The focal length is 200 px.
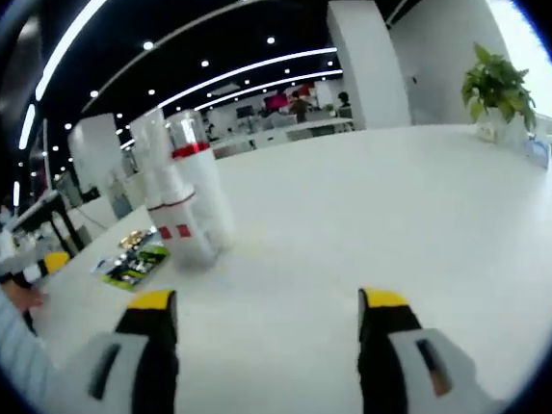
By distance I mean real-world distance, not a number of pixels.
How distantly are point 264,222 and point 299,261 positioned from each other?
0.103 meters

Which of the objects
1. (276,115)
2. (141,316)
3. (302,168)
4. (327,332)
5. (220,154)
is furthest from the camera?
(276,115)

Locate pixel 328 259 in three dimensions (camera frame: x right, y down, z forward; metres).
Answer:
(0.050, 0.050, 0.182)

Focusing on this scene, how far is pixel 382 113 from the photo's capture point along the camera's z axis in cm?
206.1

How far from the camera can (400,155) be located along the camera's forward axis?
420 millimetres

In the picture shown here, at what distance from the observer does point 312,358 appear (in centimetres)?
9.8

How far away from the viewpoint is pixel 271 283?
17.1cm

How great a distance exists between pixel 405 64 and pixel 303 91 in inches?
123.52

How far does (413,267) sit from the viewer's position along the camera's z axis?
0.138m

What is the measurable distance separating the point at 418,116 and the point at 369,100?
1.029 m

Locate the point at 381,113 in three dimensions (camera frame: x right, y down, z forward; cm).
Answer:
(131.9, -115.5, 206.7)

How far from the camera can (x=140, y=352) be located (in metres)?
0.046

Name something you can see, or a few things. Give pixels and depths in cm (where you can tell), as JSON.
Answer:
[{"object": "potted plant", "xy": [498, 85]}, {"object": "white table", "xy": [391, 205], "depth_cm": 23.6}]

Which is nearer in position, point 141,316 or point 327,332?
point 141,316

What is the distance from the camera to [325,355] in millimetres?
98

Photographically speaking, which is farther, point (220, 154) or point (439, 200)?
point (220, 154)

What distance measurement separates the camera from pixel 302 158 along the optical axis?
23.98 inches
